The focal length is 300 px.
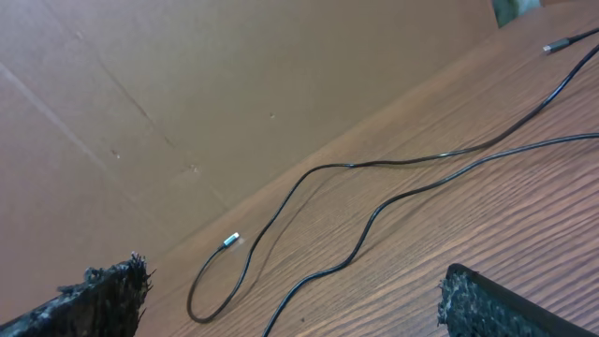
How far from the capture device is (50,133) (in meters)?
0.555

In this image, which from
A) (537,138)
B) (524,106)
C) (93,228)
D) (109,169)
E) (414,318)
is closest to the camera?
(414,318)

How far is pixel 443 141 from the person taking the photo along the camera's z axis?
1.360 ft

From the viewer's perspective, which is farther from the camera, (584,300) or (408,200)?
(408,200)

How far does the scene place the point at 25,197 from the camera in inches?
23.27

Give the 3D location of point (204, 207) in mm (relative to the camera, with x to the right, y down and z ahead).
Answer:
(-198, 86, 650)

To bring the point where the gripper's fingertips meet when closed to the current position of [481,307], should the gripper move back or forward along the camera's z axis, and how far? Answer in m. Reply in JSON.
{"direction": "back", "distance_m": 0.018}

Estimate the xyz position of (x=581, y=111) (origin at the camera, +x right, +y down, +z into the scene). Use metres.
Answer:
(0.302, -0.059, 0.319)

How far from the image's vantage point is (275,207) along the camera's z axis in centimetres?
54.5

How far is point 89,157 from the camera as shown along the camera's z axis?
0.581 m

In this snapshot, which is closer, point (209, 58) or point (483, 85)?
point (483, 85)

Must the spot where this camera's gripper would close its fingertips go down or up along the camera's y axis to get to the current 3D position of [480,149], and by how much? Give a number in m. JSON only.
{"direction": "up", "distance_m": 0.056}

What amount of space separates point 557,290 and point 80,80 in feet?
2.265

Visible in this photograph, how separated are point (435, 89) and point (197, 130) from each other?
45.0cm

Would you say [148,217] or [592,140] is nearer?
[592,140]

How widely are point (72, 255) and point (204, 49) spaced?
1.720ft

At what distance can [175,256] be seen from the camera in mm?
622

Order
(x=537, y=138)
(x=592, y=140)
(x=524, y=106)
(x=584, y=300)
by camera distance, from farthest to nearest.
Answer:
(x=524, y=106) > (x=537, y=138) > (x=592, y=140) > (x=584, y=300)

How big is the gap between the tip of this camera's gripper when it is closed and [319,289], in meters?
0.261

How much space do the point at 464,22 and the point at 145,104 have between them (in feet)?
2.048

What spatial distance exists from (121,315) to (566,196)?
1.088 feet

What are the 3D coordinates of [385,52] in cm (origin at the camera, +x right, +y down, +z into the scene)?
(16.9, -21.9, 58.0)

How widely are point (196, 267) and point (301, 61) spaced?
42.1 cm

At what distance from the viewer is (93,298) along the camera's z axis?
70 mm

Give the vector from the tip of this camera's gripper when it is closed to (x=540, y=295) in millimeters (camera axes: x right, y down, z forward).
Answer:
(173, 56, 119)

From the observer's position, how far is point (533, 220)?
25.9 cm

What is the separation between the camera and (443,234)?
0.299 m
